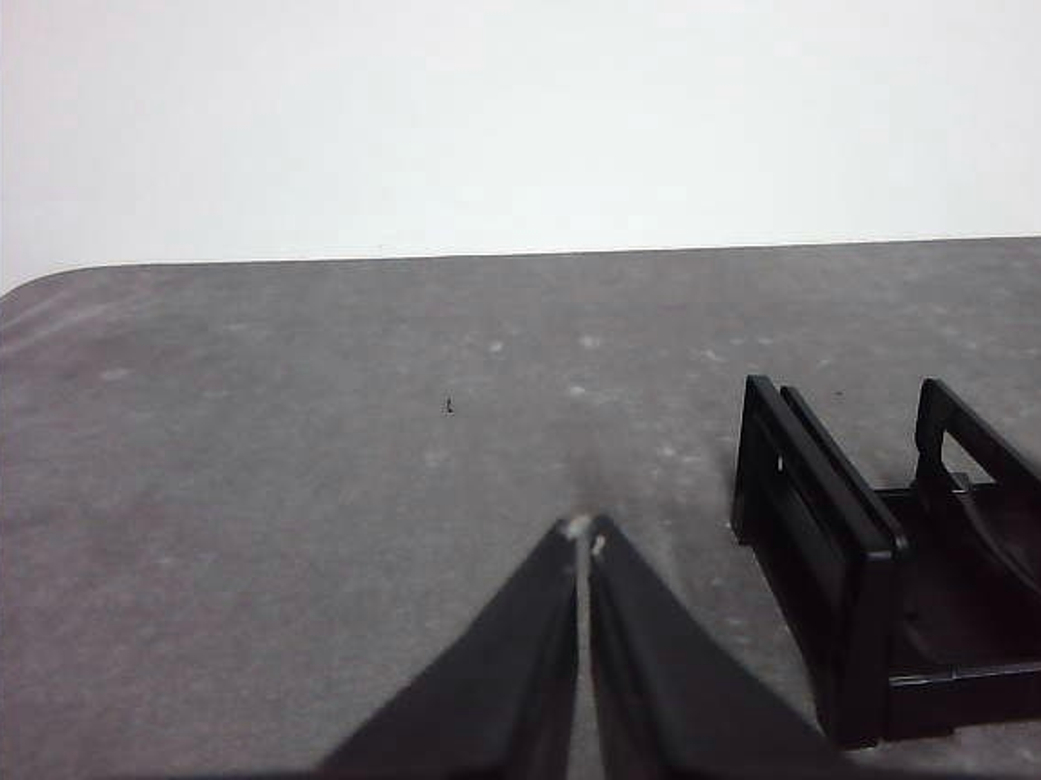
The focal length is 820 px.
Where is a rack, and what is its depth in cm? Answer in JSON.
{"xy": [842, 583], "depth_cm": 25.6}
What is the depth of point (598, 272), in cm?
70.3
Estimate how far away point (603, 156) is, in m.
0.719
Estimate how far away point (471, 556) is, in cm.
36.0
